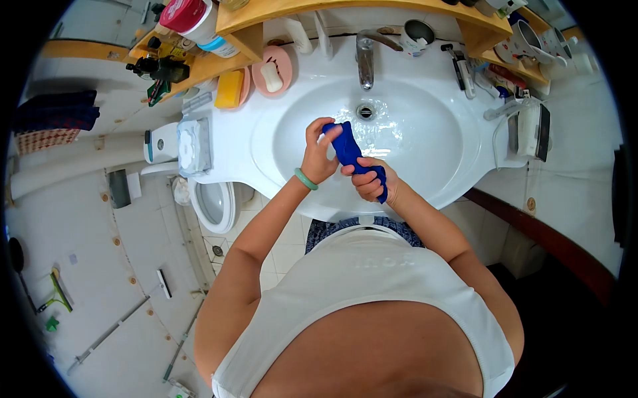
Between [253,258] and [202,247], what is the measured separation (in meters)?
1.735

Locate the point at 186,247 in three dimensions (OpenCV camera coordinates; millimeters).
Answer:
(-1184, 462, 1557)

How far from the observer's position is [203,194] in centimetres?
127.1

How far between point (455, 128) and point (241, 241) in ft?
2.102

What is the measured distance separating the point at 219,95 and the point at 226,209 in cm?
84.4

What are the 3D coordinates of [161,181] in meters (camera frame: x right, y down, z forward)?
(-1.298, -0.129, 1.353)

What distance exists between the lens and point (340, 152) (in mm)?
377

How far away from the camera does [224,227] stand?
1235mm

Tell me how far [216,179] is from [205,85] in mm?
305

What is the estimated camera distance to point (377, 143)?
0.623 m

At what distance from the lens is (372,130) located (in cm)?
62.3

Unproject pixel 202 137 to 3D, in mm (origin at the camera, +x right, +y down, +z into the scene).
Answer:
(-342, -176, 527)

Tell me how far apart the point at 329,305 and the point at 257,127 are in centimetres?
49.4

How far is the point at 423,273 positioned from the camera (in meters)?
0.223

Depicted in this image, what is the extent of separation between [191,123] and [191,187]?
899 millimetres

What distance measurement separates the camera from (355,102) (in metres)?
0.613

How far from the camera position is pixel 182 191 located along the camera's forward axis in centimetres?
140.1

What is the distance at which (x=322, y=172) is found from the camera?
42.2 cm
